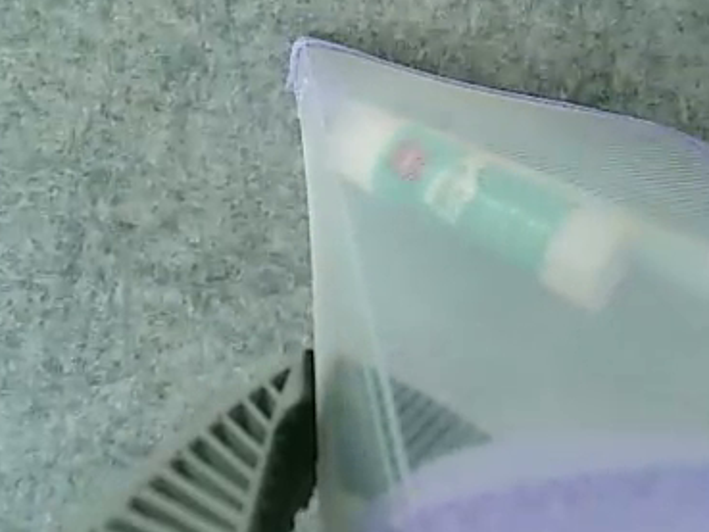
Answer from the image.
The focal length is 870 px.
The distance from the camera to pixel (41, 269) exceeds that to pixel (273, 398) by 0.140 meters.
The estimated depth of pixel (254, 120) from the camera is 0.266 meters.
From the look of it, pixel (75, 473) is 0.266 meters from the camera.
From where the picture was taken, pixel (152, 223) is about 0.265 meters away.
In this image, the depth of pixel (77, 479) is roughly 0.266 meters.
Taking depth into account, pixel (75, 473) and pixel (41, 269) are 0.062 meters apart.
